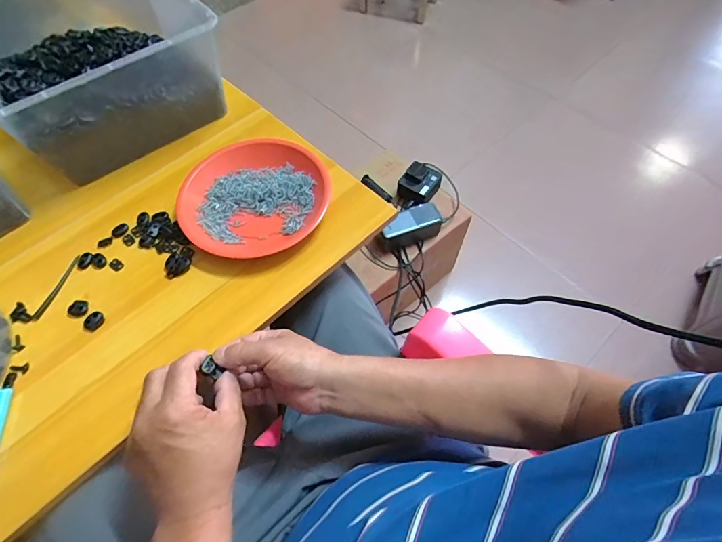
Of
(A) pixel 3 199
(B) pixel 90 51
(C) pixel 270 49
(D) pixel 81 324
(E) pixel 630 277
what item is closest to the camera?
(D) pixel 81 324

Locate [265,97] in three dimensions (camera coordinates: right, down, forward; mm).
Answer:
(-388, -709, 1621)

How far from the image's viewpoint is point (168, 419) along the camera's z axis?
31.0 cm

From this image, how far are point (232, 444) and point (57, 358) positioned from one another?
0.260m

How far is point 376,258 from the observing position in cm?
80.8

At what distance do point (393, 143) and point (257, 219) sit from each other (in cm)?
103.8

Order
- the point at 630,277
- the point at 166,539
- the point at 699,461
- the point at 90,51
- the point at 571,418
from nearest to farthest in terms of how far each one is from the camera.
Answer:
the point at 699,461
the point at 166,539
the point at 571,418
the point at 90,51
the point at 630,277

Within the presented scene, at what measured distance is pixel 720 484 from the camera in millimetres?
196

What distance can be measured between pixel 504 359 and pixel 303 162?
0.370 metres

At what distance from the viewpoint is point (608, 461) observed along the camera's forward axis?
23.6 cm

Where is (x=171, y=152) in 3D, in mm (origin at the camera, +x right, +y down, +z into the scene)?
(-293, -183, 612)

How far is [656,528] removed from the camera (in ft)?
0.634

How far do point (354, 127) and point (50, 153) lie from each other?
0.985 m

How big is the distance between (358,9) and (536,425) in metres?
1.964

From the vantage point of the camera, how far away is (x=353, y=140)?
1371mm

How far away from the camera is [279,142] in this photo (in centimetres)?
56.4

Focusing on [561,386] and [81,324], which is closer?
[561,386]

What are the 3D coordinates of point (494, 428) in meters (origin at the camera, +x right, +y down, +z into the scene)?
(0.122, 0.145, 0.365)

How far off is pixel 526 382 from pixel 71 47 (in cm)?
78.7

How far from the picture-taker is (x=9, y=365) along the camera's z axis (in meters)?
0.438

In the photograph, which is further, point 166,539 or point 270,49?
point 270,49

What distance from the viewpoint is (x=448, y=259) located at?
984mm

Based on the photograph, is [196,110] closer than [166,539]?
No
